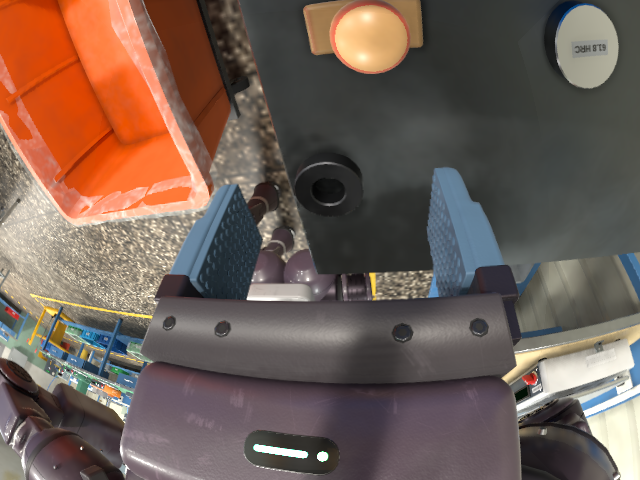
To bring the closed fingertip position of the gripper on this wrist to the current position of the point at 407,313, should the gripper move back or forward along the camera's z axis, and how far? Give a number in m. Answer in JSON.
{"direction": "back", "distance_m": 0.067}

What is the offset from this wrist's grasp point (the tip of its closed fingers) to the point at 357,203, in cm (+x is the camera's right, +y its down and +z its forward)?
(2.0, -1.3, 8.9)

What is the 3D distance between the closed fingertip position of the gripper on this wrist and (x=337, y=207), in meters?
0.095

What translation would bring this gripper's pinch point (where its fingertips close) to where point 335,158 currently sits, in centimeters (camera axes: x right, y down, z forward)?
(0.3, -4.2, 6.9)

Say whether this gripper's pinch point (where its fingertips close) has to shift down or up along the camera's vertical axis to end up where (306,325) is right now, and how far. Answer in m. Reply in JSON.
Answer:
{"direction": "down", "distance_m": 0.034}

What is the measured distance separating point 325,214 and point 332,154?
0.050 meters

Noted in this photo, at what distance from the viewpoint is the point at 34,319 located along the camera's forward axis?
189.28 inches

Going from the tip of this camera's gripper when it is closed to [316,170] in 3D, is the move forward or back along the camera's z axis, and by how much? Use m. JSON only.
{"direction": "forward", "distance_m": 0.070}

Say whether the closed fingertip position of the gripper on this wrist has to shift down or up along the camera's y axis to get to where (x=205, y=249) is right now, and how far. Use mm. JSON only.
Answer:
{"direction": "down", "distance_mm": 18}

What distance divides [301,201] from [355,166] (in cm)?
4.9

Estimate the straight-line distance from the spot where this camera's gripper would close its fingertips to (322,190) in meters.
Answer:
0.105

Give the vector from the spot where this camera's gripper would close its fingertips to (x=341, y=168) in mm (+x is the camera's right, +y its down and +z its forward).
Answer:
(7, -35, 67)

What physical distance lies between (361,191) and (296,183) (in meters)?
0.048

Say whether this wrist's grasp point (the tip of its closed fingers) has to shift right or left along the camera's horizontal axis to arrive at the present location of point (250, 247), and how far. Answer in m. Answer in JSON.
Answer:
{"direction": "left", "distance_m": 0.040}

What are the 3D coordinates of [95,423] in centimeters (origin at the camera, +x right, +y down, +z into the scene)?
(-41.2, 33.7, 34.9)

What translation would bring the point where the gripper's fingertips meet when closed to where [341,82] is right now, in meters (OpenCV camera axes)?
(0.005, -0.084, 0.034)

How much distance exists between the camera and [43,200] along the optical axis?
1.425 metres

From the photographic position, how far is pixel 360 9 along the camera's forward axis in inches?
3.09

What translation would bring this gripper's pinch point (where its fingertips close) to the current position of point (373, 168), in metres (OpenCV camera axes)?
(0.032, -0.039, 0.081)

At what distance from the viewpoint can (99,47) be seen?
60.3 cm
